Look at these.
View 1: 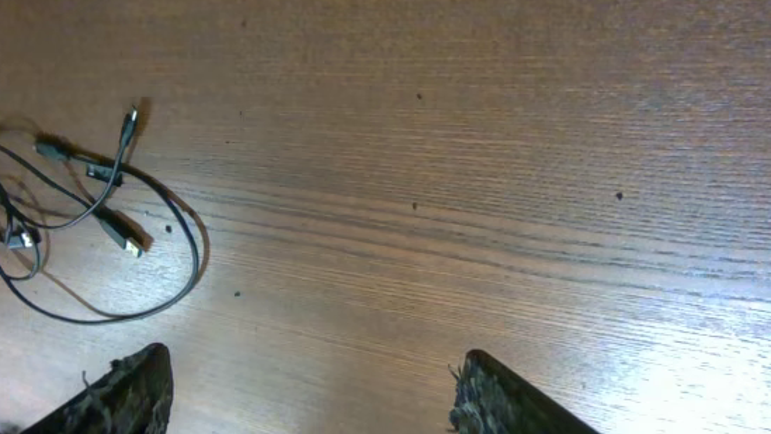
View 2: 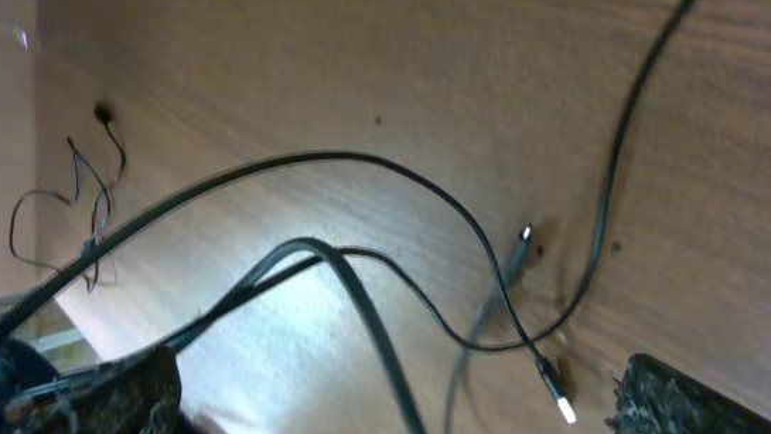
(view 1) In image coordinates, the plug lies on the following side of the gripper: left.
